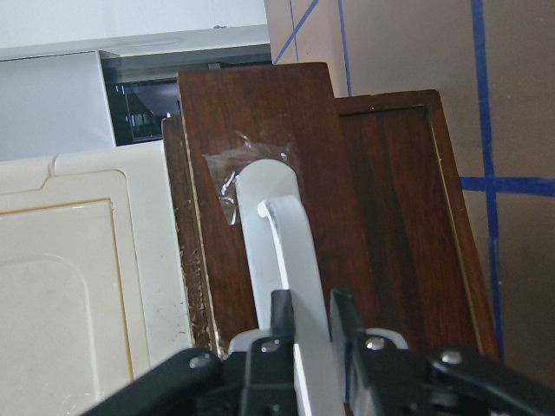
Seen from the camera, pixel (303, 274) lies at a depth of 15.6 cm.
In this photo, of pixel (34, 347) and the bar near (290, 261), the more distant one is pixel (34, 347).
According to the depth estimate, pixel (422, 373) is 10.3 cm from the camera.
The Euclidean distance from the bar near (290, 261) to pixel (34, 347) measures 17.7 cm.
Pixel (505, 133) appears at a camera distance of 22.9 cm.
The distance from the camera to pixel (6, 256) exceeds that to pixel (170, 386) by 14.3 cm.
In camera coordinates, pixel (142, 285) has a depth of 24.5 cm.
